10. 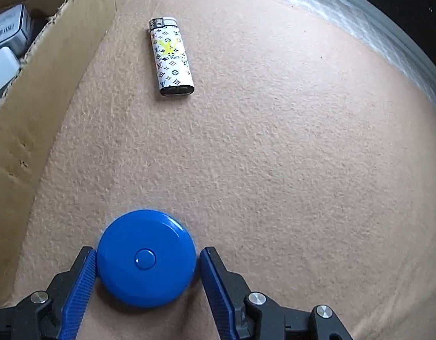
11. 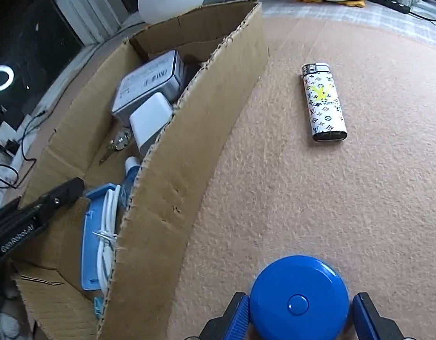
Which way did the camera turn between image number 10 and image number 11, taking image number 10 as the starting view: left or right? Left.
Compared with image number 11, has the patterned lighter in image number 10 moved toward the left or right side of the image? Left.
